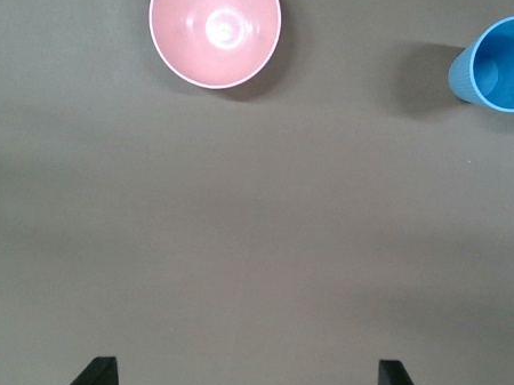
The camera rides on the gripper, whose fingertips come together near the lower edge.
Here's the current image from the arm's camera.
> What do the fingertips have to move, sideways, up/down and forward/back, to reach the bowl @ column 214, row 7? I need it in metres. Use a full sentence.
For the jaws to reach the bowl @ column 214, row 7, they need to travel 0.06m left, 0.24m up and 0.35m forward.
